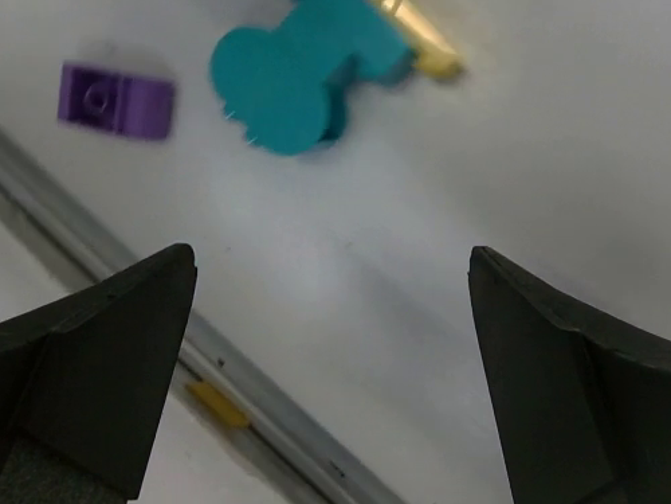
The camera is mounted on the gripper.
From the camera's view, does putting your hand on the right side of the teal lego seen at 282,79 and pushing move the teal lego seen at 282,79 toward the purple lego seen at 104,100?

yes

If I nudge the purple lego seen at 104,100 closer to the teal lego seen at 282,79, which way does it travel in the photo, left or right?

right

